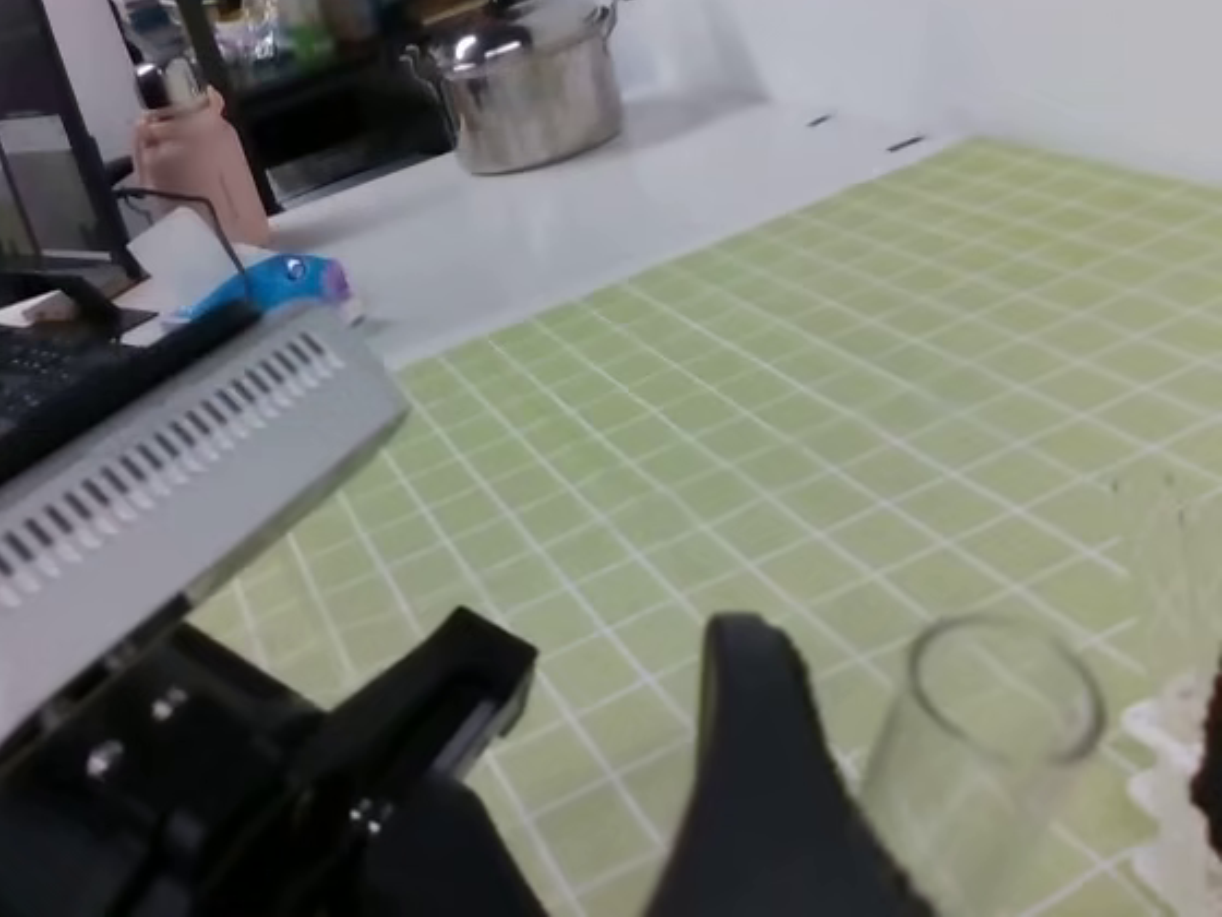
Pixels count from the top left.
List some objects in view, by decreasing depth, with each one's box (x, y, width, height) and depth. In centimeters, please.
- black shelf: [268, 107, 184, 98]; 234.6 cm
- black shelf: [229, 41, 159, 75]; 185.0 cm
- pink tumbler: [133, 59, 138, 188]; 137.3 cm
- blue tissue pack: [170, 253, 192, 70]; 110.9 cm
- white lace doily: [1122, 686, 100, 231]; 40.9 cm

